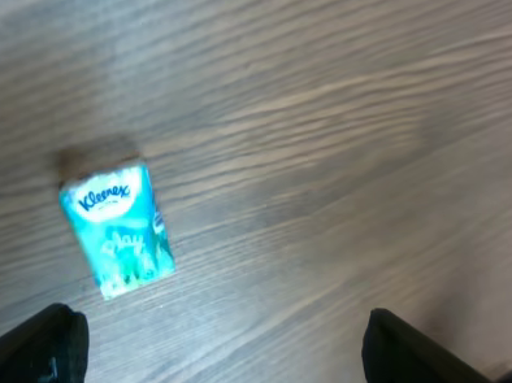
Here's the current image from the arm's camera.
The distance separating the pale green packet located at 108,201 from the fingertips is 16.3 cm.
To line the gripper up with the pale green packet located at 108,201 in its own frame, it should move 6.7 cm left and 4.8 cm down.
